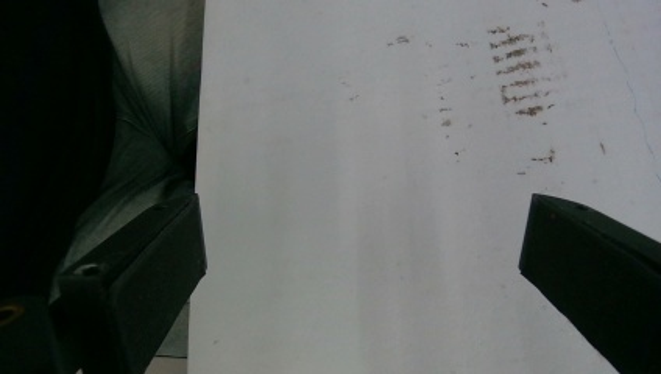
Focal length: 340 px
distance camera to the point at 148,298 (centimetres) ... 6.8
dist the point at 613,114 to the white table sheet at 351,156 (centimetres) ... 16.9
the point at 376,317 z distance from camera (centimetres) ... 20.6
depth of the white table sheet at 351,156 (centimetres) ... 23.5
